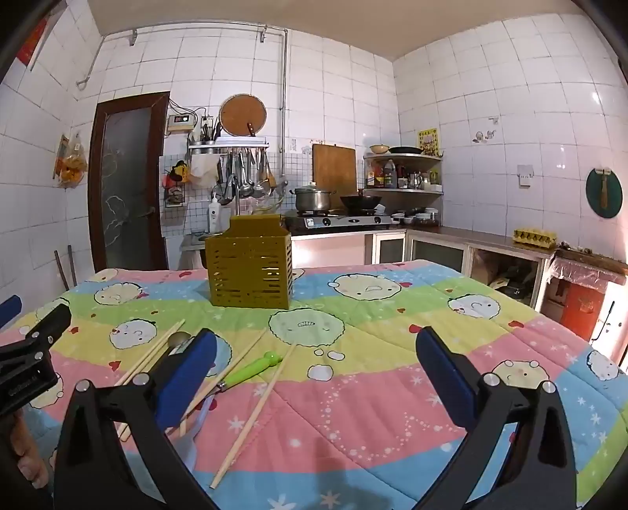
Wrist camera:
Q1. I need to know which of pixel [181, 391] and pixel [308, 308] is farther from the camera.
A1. Pixel [308, 308]

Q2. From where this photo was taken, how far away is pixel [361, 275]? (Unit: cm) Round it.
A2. 57 cm

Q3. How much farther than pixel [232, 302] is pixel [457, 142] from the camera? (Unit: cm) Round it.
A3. 128 cm

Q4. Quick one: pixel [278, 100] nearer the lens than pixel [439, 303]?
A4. Nope

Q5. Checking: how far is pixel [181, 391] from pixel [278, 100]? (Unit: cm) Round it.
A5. 211 cm

